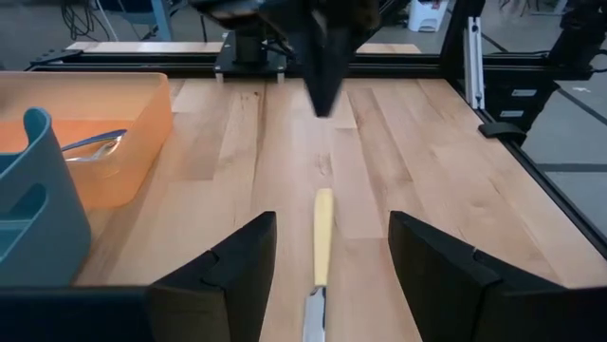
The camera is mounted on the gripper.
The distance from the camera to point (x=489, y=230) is thirty centimetres.
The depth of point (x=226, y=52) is fifty-six centimetres.
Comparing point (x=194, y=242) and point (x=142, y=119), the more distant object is point (x=142, y=119).
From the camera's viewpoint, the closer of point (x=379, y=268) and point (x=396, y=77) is point (x=379, y=268).
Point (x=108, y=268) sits twenty-six centimetres from the camera.
